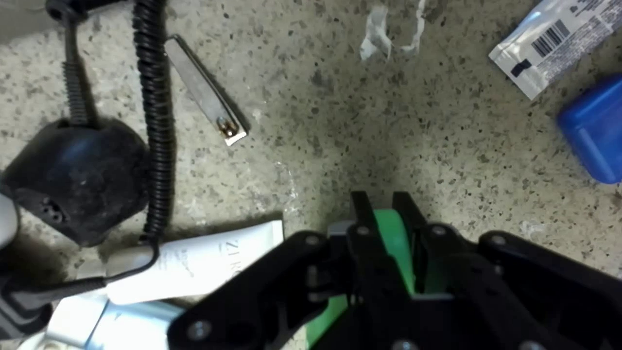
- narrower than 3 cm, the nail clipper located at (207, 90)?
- yes
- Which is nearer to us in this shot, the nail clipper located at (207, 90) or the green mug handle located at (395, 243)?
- the green mug handle
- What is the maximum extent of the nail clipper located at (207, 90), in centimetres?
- 5.8 cm
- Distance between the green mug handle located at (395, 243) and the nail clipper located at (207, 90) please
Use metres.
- 0.116 m
